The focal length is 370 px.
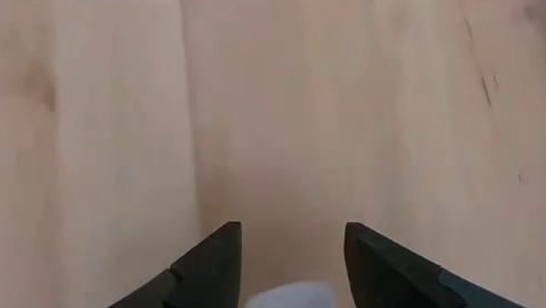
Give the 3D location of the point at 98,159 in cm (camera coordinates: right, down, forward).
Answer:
(-6.0, 0.2, 12.3)

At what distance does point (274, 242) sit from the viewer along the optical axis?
0.123 metres

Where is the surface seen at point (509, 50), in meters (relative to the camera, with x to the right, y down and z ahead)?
(0.088, -0.038, 0.138)

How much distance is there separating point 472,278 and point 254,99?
3.85 inches

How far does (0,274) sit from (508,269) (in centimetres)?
17.3

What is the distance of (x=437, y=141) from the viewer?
0.132 m

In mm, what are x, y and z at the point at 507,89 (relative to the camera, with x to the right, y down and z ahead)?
(86, -23, 136)

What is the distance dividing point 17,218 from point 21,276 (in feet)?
0.064

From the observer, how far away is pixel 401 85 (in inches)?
5.27

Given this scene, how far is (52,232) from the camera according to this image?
0.389 feet

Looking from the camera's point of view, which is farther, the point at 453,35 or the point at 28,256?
the point at 453,35

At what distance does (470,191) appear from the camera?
130 millimetres

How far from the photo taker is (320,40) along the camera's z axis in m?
0.134

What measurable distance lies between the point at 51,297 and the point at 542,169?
6.93 inches

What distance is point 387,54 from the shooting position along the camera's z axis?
0.443 ft

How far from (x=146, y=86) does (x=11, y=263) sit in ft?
0.243

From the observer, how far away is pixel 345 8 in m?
0.137

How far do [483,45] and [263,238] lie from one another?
10.7 centimetres

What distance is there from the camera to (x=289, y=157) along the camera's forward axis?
12.7cm
